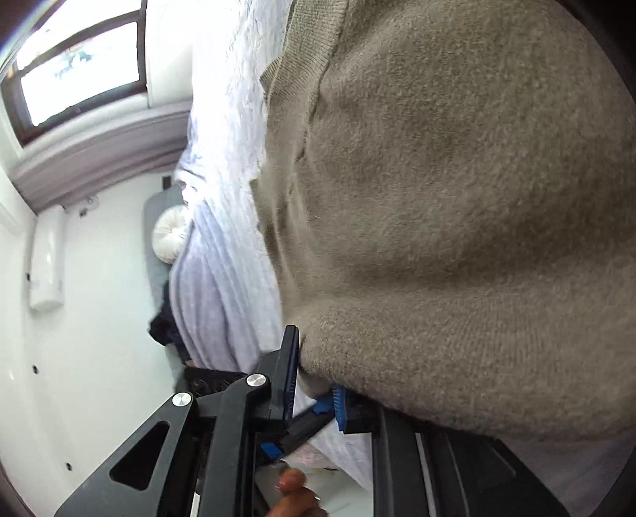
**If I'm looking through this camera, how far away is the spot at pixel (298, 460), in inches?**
38in

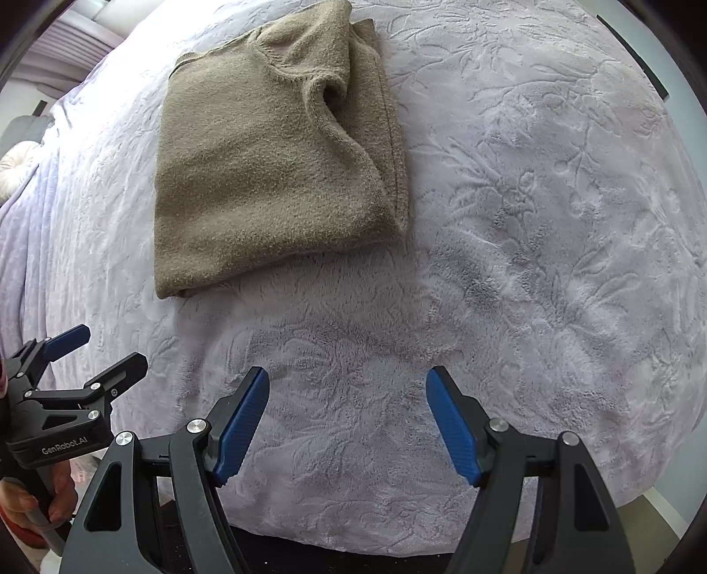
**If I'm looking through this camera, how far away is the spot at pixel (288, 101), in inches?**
5in

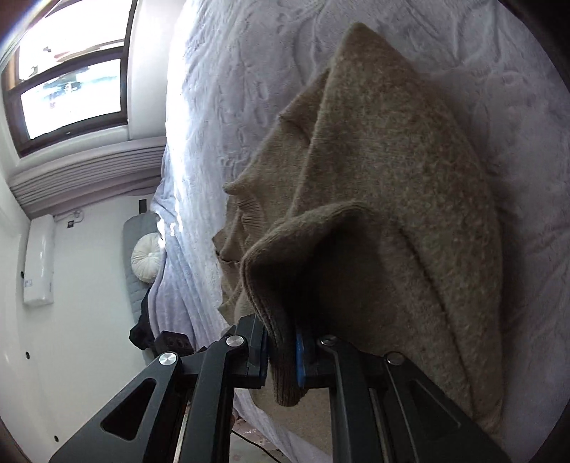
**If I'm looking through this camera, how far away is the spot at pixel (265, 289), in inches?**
3in

